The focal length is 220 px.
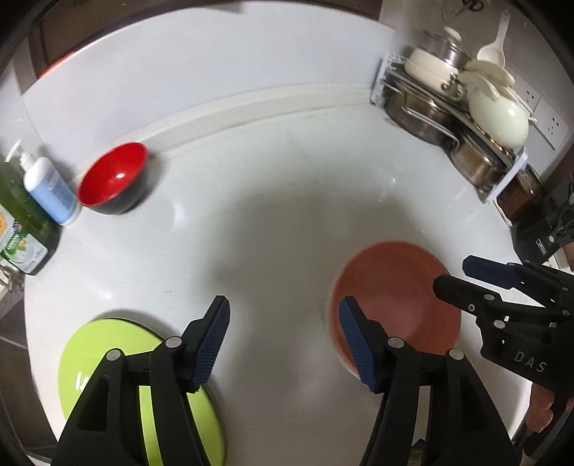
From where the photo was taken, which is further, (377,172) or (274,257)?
(377,172)

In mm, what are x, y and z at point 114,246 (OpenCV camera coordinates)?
(-230, 4, 235)

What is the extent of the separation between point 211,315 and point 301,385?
0.472 ft

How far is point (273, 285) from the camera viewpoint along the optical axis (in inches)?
9.01

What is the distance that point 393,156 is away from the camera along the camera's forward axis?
36.3 centimetres

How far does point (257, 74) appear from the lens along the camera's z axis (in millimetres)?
308

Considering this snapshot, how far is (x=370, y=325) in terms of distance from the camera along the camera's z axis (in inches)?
3.36

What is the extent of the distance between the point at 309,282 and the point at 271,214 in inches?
3.84

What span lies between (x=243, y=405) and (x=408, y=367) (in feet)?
0.574

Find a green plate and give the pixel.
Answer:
(86, 349)

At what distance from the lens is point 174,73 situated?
232 mm

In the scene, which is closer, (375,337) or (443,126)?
(375,337)

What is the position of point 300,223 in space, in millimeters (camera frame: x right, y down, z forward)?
(19, -24, 269)

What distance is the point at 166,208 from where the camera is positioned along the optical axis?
0.268 m

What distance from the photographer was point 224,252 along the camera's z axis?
0.244 m

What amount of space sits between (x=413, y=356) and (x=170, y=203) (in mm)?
309

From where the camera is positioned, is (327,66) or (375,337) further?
(327,66)

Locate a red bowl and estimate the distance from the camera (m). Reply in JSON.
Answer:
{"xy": [115, 176], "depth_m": 0.256}

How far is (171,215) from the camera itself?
263mm
